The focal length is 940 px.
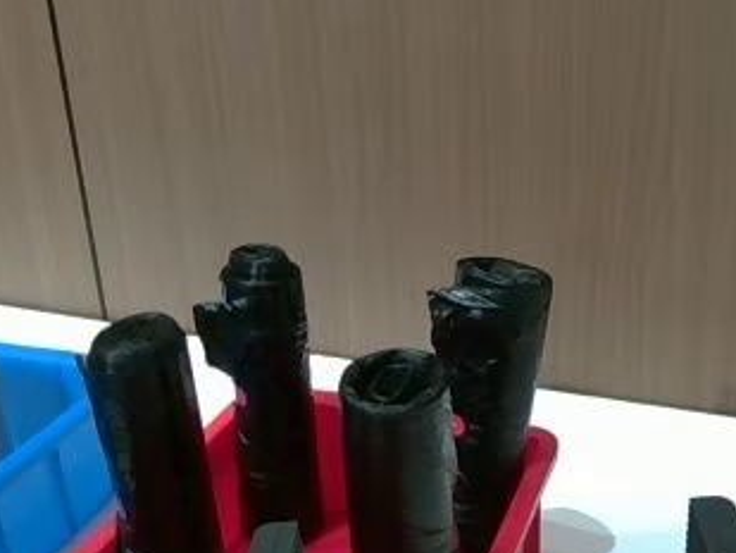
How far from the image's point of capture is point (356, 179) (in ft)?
2.11

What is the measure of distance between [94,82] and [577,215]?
36.3 centimetres

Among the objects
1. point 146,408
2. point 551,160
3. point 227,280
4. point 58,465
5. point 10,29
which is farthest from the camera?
point 10,29

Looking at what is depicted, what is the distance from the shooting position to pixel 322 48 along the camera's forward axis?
617 millimetres

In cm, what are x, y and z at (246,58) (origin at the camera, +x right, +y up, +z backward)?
(-8.1, 14.8, -64.3)

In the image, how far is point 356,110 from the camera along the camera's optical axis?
623mm

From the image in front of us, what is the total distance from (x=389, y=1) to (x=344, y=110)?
80 millimetres

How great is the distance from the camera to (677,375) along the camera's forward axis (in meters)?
0.60

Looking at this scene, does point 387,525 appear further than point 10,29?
No

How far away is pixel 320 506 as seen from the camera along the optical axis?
1.686ft

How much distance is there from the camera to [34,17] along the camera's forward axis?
699 mm

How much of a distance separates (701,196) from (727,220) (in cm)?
2.2

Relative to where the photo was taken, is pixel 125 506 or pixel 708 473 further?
pixel 708 473

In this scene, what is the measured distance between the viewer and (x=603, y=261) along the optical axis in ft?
1.94

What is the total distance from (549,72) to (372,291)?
0.669 feet

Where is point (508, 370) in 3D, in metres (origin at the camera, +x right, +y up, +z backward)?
(0.064, -0.042, -0.420)

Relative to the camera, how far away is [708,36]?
51.4 centimetres

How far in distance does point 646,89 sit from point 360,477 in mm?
315

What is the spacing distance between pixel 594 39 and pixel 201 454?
1.071ft

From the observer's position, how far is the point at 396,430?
32.8 centimetres

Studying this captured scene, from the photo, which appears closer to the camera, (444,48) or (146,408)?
(146,408)

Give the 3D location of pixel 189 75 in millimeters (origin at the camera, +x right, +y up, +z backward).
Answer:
(-123, 140, -666)

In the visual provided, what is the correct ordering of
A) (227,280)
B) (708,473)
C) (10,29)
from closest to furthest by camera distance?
(227,280) → (708,473) → (10,29)
